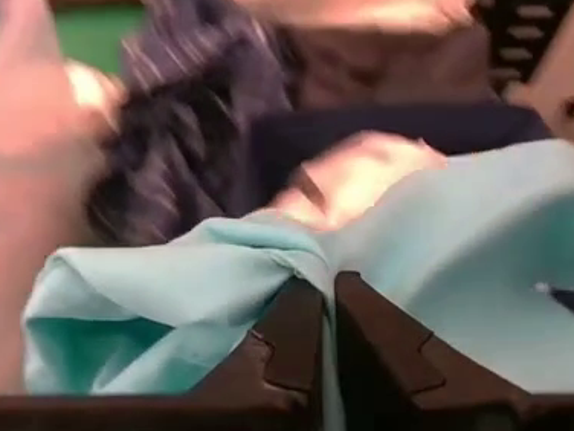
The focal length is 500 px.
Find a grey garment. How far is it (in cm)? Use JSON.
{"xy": [362, 64], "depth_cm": 59.3}
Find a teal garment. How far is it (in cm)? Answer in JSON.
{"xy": [512, 220], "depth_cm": 13.8}
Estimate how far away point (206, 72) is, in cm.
51.3
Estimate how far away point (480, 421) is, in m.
0.043
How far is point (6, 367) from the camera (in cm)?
35.4
